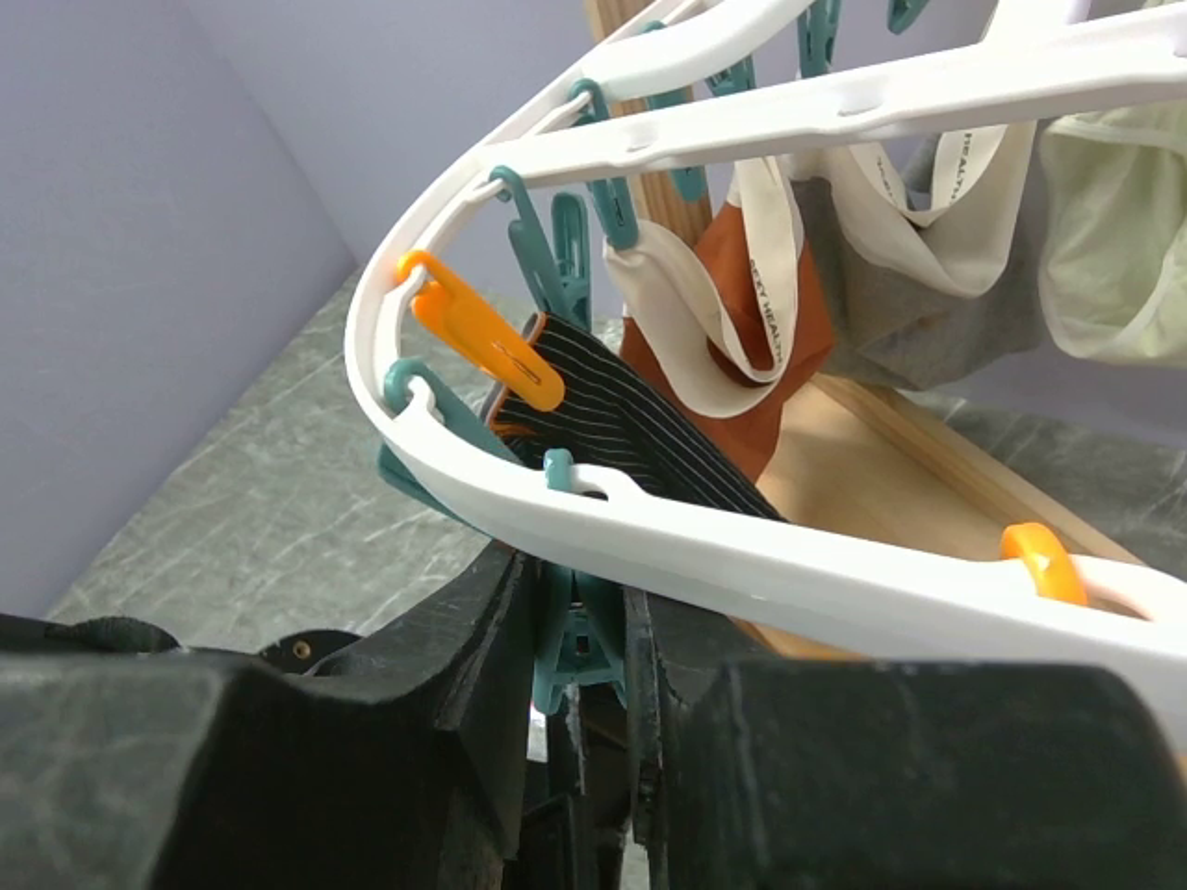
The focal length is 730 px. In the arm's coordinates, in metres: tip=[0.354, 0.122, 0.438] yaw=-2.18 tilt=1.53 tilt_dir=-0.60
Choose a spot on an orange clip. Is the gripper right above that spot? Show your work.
Orange clip: at (1065, 584)
Where the gripper would land: (770, 849)
Offset right in the picture ≈ 0.072 m
Offset up in the picture ≈ -0.036 m (measured in the arm's xy plane; from this camera angle, the point appears above the landing spot)
Picture right, in the arm's axes = (cos(yaw), sin(yaw)) = (cos(-2.18), sin(-2.18)) = (-0.572, -0.820)
Picture up, in the arm's axes = (-sin(yaw), cos(yaw)) = (0.820, -0.572)
Move = offset right × picture right + offset up × picture up = 0.072 × (-0.572, -0.820) + (-0.036) × (0.820, -0.572) = (-0.071, -0.038) m
Goal = tip + move = (0.354, 0.122) + (-0.071, -0.038) = (0.283, 0.084) m
Length of the move = √((-0.071)² + (-0.038)²) = 0.081 m
Lined up (within 0.02 m)? 0.081 ≥ 0.02, so no
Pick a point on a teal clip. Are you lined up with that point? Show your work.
Teal clip: at (612, 193)
Where the gripper would land: (770, 849)
Offset right in the picture ≈ -0.006 m
Offset up in the picture ≈ 0.183 m
Picture right, in the arm's axes = (cos(yaw), sin(yaw)) = (cos(-2.18), sin(-2.18)) = (-0.572, -0.820)
Picture up, in the arm's axes = (-sin(yaw), cos(yaw)) = (0.820, -0.572)
Move = offset right × picture right + offset up × picture up = -0.006 × (-0.572, -0.820) + 0.183 × (0.820, -0.572) = (0.153, -0.100) m
Goal = tip + move = (0.354, 0.122) + (0.153, -0.100) = (0.507, 0.022) m
Length of the move = √(0.153² + (-0.100)²) = 0.183 m
Lined up (within 0.02 m)? 0.183 ≥ 0.02, so no
